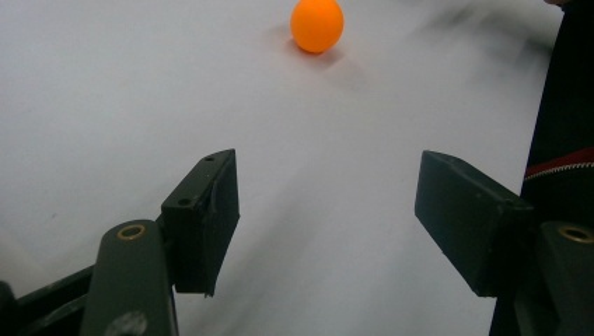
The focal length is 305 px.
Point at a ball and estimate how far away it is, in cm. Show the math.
Pixel: (317, 25)
Opposite edges: (290, 27), (344, 27)
Apparent size = 344 − 290 = 54 px
Actual size ≈ 3.9 cm
Distance = focal length × actual size / apparent size = 305 × 3.9 / 54 = 22.0 cm
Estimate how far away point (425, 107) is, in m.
0.232
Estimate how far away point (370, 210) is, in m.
0.168
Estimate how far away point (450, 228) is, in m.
0.088
